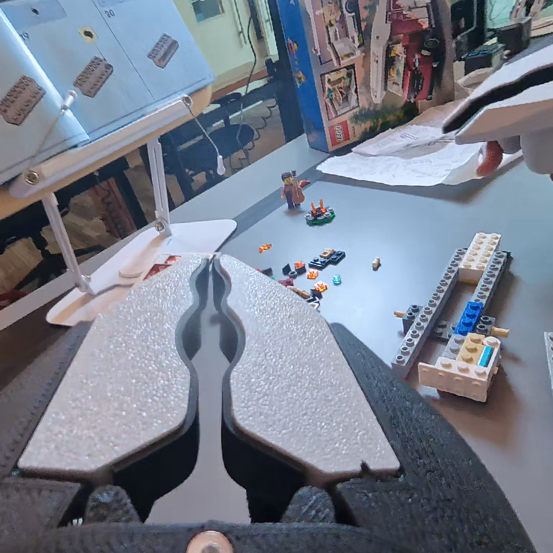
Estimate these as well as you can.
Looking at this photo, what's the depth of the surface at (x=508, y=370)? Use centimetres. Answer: Approximately 24.6 centimetres.
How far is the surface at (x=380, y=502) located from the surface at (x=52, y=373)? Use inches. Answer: Approximately 2.5 inches.
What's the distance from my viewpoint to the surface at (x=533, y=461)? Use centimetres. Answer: Approximately 20.1 centimetres.
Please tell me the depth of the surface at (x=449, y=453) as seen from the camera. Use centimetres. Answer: Approximately 7.2 centimetres.
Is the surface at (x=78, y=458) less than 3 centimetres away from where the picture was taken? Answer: Nope.
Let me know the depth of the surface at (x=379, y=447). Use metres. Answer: Approximately 0.071 metres.
